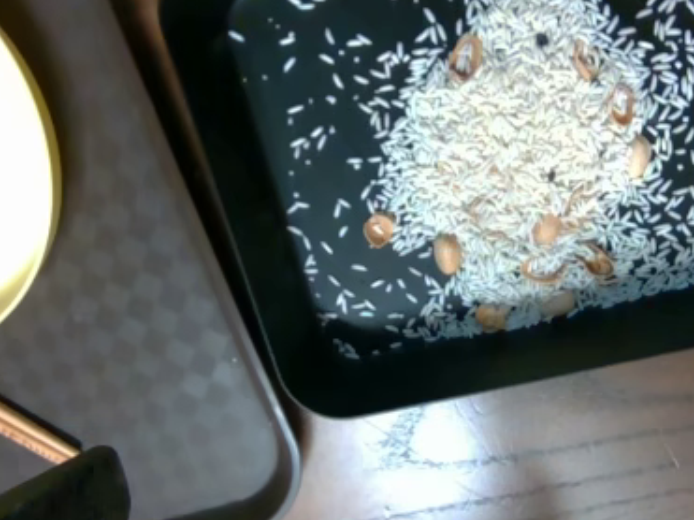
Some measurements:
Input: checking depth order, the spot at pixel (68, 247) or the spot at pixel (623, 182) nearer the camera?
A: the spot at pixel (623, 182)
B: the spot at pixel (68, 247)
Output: A
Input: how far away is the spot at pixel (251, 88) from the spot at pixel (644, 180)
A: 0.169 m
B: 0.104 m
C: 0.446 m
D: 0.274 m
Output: A
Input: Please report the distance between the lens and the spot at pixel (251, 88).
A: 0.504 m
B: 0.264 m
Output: B
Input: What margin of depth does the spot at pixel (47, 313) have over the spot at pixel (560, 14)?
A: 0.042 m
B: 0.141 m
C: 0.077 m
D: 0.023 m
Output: C
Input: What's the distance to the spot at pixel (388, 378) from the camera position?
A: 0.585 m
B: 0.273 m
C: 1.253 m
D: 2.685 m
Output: B
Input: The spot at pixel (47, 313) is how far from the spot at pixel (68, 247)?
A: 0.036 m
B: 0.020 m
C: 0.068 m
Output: A
